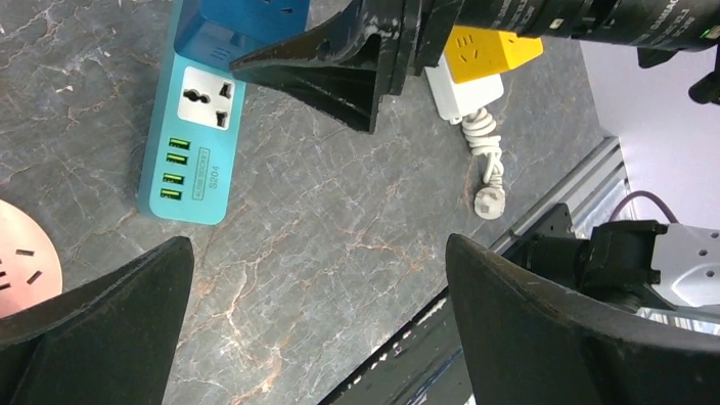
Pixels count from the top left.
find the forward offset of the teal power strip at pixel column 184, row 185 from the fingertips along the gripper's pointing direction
roughly 94mm
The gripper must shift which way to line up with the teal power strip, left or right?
left
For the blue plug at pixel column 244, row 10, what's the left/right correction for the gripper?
left 38mm
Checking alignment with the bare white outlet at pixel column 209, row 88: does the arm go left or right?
left
